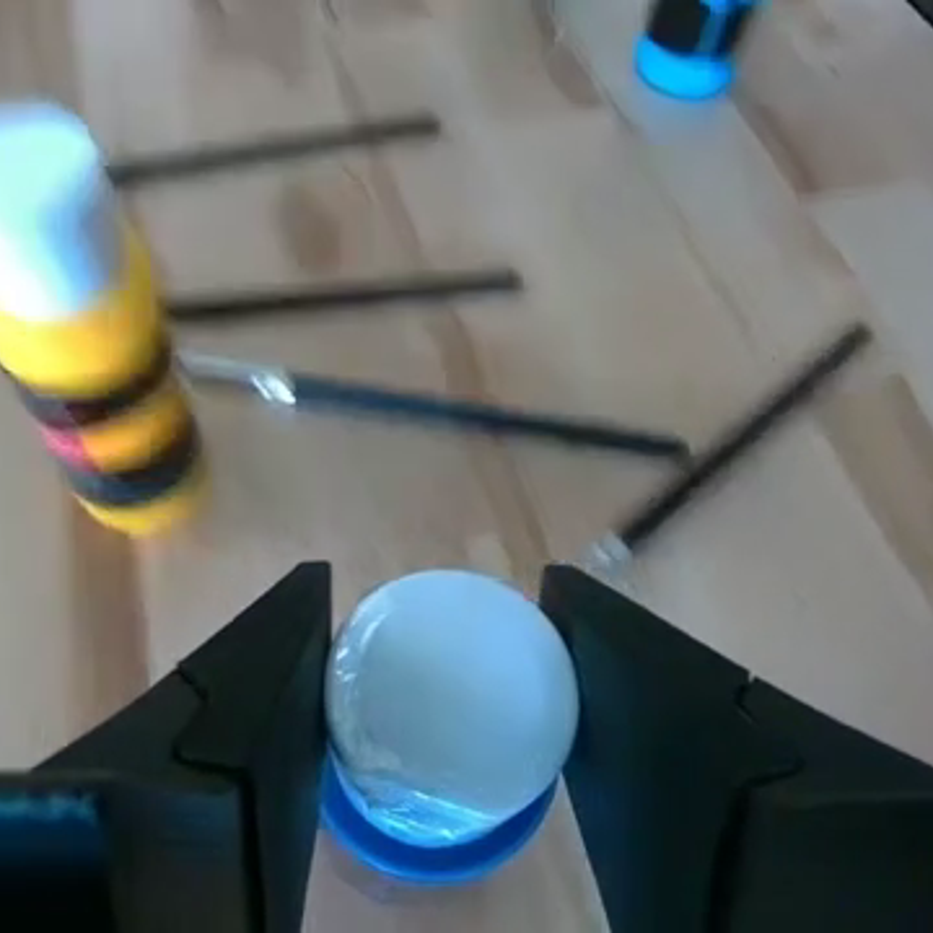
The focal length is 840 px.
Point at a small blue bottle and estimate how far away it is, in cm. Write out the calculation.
Location: (695, 55)
Edges: (636, 49), (734, 49)
Span in the image = 734 - 636 = 98 px
Actual span ≈ 3.2 cm
Depth = focal length · actual span / span in the image = 840 · 3.2 / 98 = 27.4 cm
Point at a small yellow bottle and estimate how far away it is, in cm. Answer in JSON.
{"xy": [60, 296], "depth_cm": 13.8}
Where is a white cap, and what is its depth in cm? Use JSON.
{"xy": [22, 193], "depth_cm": 12.6}
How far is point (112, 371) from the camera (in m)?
0.154
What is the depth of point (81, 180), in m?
0.128
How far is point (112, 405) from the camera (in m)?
0.161
